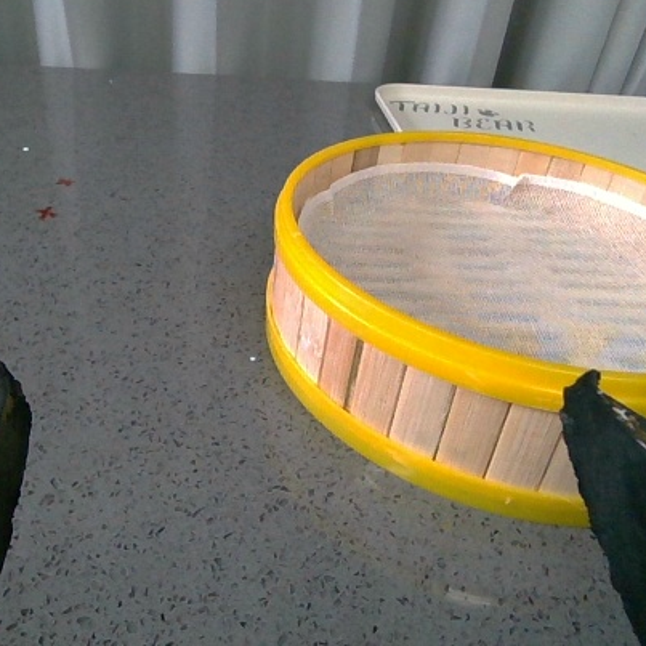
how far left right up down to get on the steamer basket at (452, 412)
0.066 meters to the right / 0.081 meters down.

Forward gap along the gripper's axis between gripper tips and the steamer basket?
0.086 meters.

